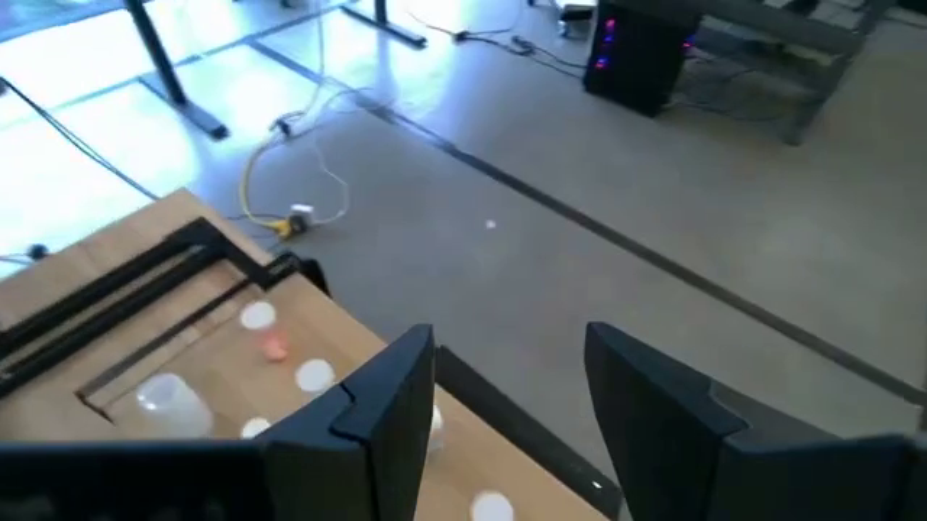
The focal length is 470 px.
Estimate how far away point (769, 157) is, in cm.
242.1
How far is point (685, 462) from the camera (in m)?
0.07
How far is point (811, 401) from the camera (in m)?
1.52
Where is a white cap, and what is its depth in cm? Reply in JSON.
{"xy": [258, 313], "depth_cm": 38.4}
